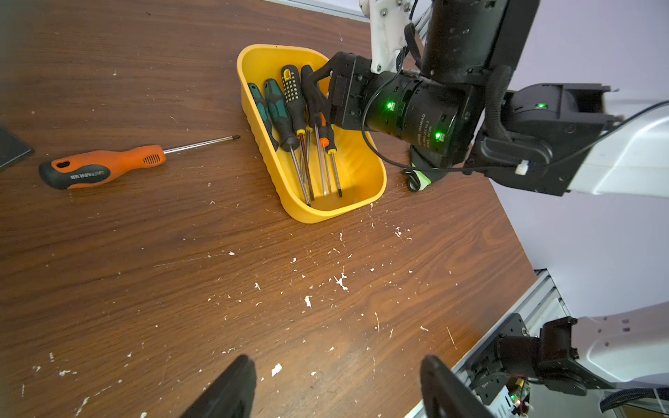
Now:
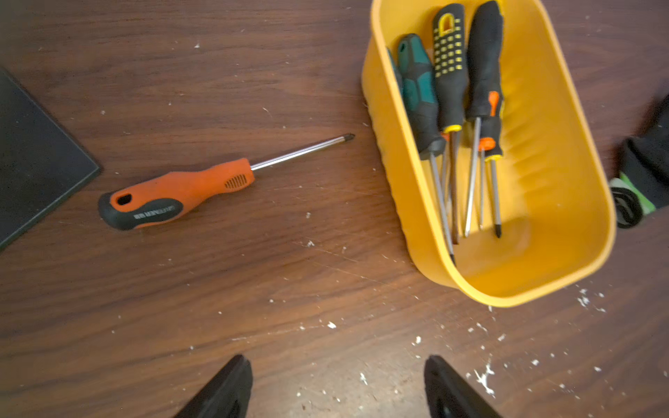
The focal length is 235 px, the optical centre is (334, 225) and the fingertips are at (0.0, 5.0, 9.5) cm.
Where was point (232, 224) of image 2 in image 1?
[149, 190]
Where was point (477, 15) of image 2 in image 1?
[302, 71]
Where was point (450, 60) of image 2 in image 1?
[291, 93]
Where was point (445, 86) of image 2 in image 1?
[291, 107]
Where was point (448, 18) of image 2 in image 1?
[287, 71]
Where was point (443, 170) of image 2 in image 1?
[301, 158]
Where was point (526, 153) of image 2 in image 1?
[349, 148]
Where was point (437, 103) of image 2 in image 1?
[289, 117]
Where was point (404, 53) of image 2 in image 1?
[267, 89]
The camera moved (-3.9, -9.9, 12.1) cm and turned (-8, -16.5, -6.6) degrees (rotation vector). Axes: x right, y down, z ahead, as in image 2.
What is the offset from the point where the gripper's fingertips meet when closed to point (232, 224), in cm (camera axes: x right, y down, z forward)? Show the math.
Same point in image 1: (149, 190)
Lens distortion: small
Corrected for the turn = (149, 190) rotated by (8, 16.5, 6.6) degrees = (242, 149)
Parallax in y = 149 - 224 = -75 px
Pixels from centre = 149 - 225 = -76 px
Depth = (focal length * move down - pixels from centre * move ahead) / parallax = (235 * (-9.9) - (-76) * 12.1) / (-75) = (-2326.5 - (-919.6)) / (-75) = -1406.9 / (-75) = 18.8 cm
Right of the camera: about -8.3 cm
Down from the camera: about 0.0 cm
Offset = (right, down, depth) - fingertips = (-8.3, 0.0, 18.8) - (0.0, 5.0, 9.5) = (-8.3, -5.0, 9.3) cm
Between the fingers? no
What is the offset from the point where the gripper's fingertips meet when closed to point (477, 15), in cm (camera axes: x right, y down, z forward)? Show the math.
Same point in image 1: (302, 71)
Lens distortion: small
Corrected for the turn = (302, 71) rotated by (8, 16.5, 6.6) degrees = (393, 17)
Parallax in x = 393 - 477 = -84 px
Pixels from centre = 393 - 334 = 59 px
Depth = (focal length * move right - pixels from centre * move ahead) / parallax = (235 * (-3.9) - 59 * 12.1) / (-84) = (-916.5 - 713.9) / (-84) = -1630.4 / (-84) = 19.4 cm
Right of the camera: about 11.7 cm
Down from the camera: about -16.3 cm
Offset = (right, down, depth) - fingertips = (11.7, -16.3, 19.4) - (0.0, 5.0, 9.5) = (11.7, -21.3, 9.9) cm
Between the fingers? no
